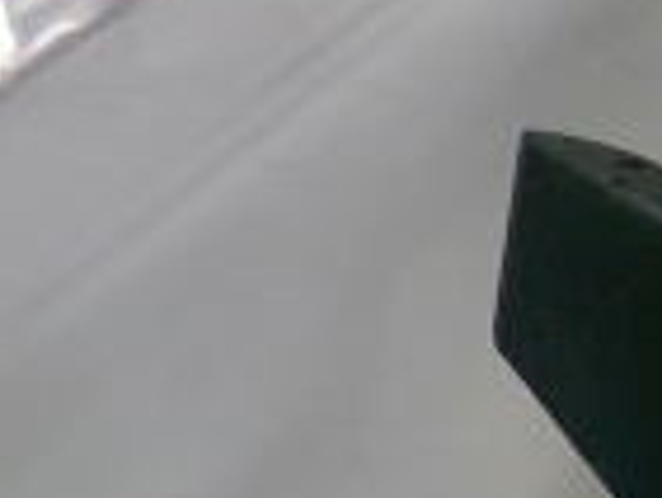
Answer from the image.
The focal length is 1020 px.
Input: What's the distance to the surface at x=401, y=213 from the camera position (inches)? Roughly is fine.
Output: about 9 in
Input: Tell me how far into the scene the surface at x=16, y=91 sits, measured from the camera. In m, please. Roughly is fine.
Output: about 0.21 m
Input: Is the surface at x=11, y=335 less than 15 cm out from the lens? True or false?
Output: false
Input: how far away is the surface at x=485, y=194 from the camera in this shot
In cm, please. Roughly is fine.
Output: about 23 cm
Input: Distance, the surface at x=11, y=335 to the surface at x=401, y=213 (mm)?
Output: about 86 mm
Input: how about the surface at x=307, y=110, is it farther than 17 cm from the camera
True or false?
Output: true
